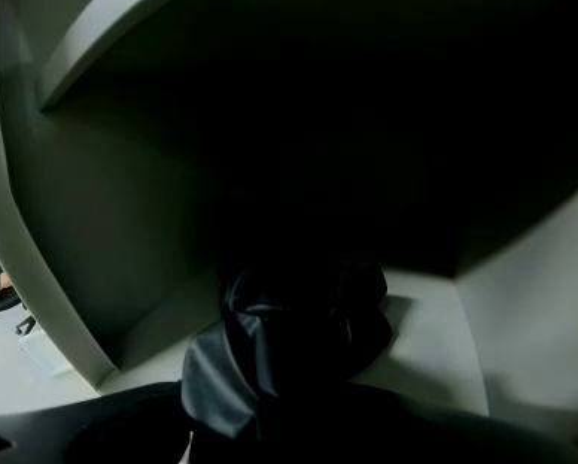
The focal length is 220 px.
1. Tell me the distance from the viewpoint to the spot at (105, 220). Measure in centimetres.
Roughly 14.2 cm.
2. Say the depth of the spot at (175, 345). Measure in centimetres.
About 14.9 cm.
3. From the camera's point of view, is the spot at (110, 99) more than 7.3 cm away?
yes
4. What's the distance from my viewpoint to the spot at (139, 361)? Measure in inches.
It's 5.1 in away.
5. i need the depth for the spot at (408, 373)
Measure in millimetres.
Close to 130 mm.
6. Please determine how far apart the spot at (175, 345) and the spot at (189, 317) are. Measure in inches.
Roughly 1.3 in.
